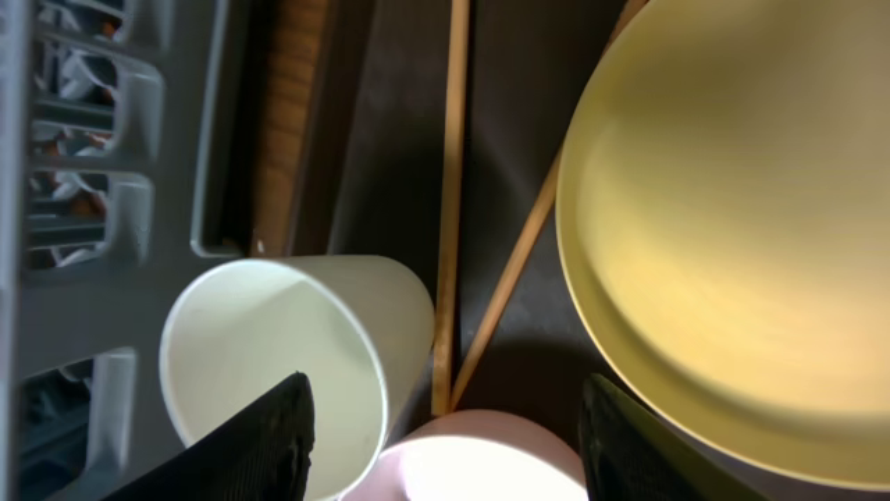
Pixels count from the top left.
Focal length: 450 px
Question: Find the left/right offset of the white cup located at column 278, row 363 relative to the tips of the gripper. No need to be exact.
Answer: left 7cm

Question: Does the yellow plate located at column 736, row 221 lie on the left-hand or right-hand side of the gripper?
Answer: right

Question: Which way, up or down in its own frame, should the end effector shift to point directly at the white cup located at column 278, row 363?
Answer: down

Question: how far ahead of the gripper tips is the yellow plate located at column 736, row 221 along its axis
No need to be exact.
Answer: approximately 9cm

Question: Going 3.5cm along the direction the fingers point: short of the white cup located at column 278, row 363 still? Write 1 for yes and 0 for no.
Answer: 1

